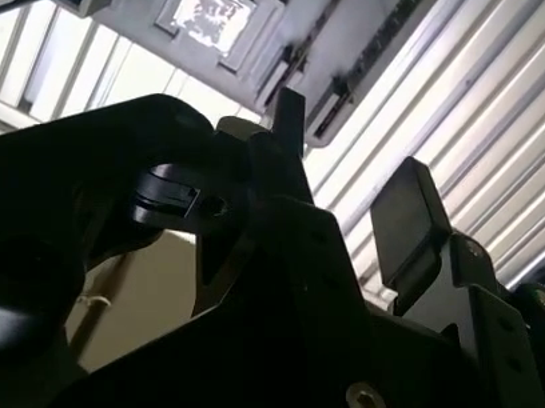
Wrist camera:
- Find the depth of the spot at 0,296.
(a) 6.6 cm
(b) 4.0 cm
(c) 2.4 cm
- a
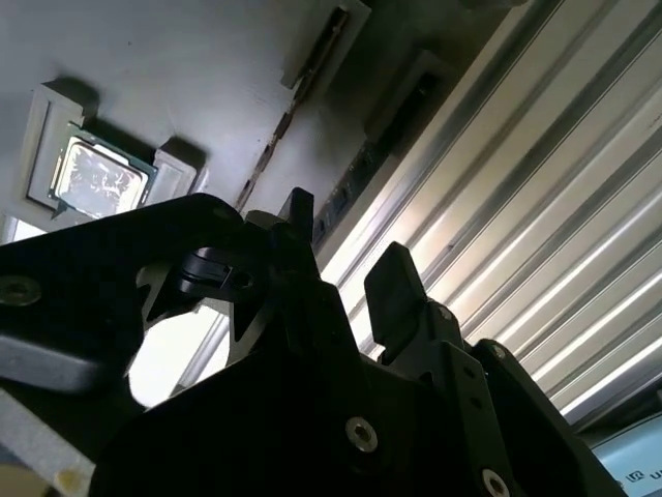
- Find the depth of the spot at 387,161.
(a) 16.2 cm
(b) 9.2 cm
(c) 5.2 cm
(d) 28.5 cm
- a
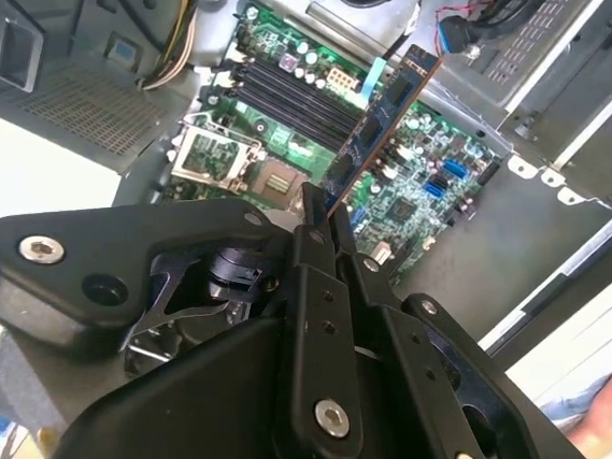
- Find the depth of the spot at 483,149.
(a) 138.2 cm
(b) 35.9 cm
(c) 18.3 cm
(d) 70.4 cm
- b
